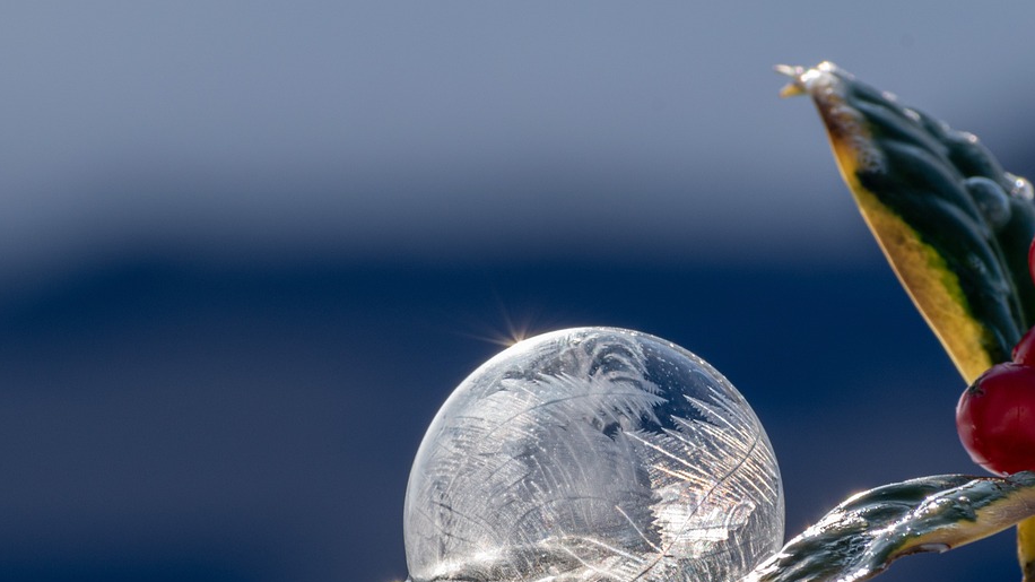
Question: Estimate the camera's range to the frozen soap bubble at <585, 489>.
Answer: 135mm

